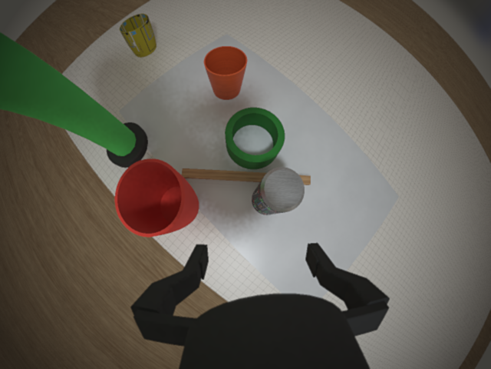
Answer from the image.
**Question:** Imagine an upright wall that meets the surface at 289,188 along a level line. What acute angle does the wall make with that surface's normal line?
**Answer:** 0°

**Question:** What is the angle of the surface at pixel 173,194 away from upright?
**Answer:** 90°

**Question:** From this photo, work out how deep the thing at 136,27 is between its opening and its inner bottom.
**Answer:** 92 millimetres

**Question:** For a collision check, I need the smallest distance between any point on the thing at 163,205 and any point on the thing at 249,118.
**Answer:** 84 millimetres

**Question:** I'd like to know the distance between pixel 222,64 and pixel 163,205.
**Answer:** 291 millimetres

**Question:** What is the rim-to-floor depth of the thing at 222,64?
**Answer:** 83 millimetres

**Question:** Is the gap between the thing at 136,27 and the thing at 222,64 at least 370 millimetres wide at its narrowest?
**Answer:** no

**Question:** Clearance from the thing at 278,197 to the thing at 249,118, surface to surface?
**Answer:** 31 millimetres

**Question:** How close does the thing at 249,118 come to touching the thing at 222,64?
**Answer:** 50 millimetres

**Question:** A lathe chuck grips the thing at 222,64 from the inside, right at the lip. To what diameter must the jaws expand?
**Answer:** 70 millimetres

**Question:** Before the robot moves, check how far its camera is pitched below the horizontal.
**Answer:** 80°

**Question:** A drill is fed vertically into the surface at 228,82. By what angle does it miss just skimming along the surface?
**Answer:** 6°

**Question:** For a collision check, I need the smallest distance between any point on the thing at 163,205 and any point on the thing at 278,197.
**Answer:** 84 millimetres

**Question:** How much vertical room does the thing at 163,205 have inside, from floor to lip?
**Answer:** 137 millimetres

